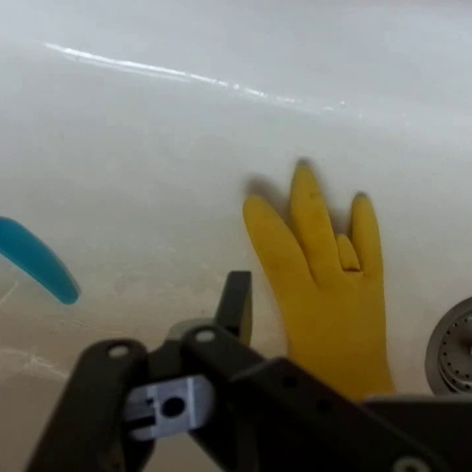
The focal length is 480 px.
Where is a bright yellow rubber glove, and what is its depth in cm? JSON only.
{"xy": [324, 267], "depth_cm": 35.1}
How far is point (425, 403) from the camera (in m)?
0.095
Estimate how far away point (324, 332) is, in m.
0.359
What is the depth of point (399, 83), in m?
0.363
